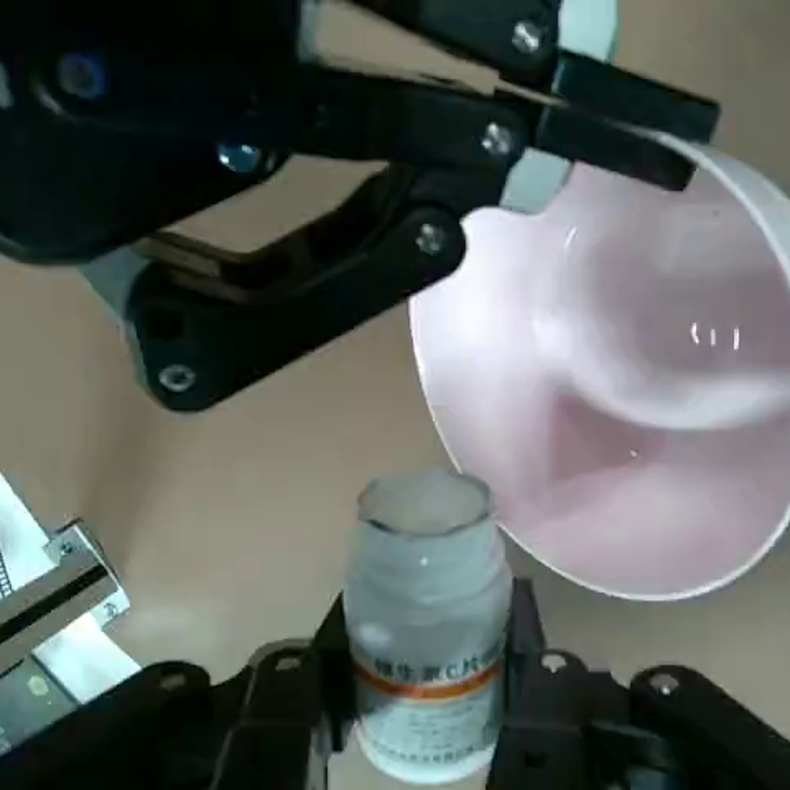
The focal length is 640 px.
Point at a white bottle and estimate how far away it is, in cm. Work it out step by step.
Pixel: (430, 576)
Edges: (348, 627), (504, 627)
Size in pixels = 504 − 348 = 156 px
Real size ≈ 2.9 cm
Depth = focal length × real size ÷ size in pixels = 640 × 2.9 ÷ 156 = 11.9 cm
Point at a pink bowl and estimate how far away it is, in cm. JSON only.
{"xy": [616, 349], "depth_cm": 21.2}
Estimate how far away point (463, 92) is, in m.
0.10
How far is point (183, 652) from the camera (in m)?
0.50
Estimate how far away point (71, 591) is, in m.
0.46
